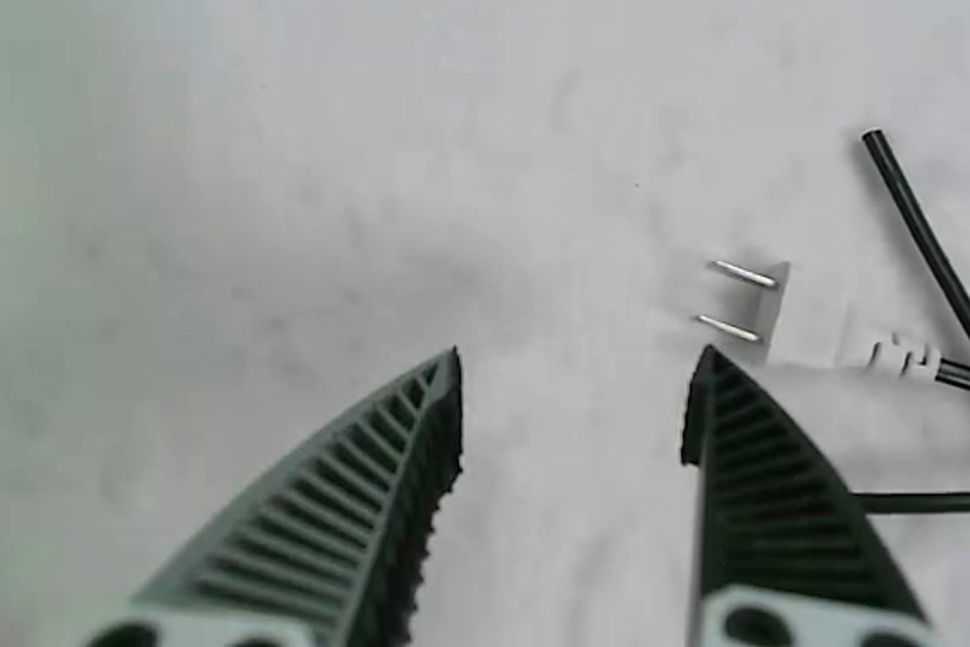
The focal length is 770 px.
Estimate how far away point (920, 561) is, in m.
0.17
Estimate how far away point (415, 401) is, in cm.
11.5
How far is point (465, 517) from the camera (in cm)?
17.9
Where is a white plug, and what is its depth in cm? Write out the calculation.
Pixel: (805, 320)
Edges: (806, 365), (837, 290)
Size in pixels = sqrt((837 - 806)^2 + (365 - 290)^2) = 81 px
Real size: about 1.8 cm
Distance from the camera = focal length * real size / size in pixels = 770 * 1.8 / 81 = 17.1 cm
